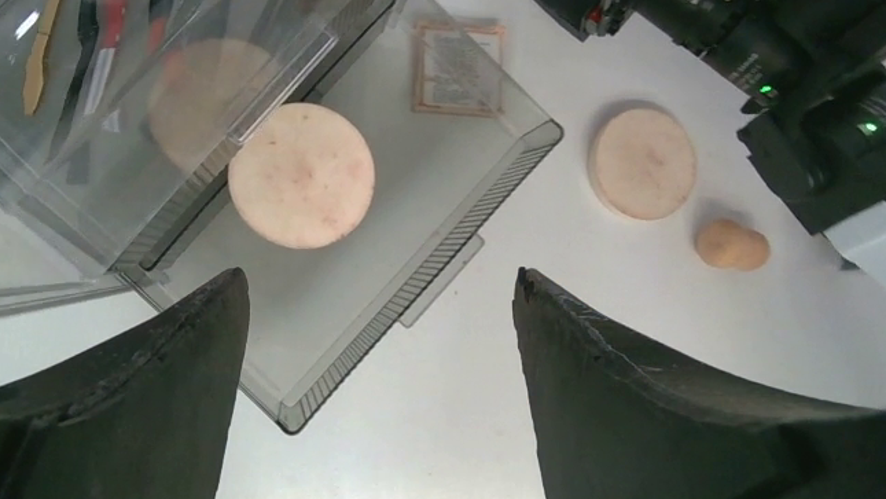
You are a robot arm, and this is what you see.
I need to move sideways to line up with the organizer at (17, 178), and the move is 168 mm to the left.
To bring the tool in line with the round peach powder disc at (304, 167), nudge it left.
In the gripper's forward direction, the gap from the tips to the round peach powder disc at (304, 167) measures 171 mm.
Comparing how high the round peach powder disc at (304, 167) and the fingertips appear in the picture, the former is higher.
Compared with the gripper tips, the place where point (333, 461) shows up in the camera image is lower.
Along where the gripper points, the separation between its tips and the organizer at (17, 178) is 102 mm.
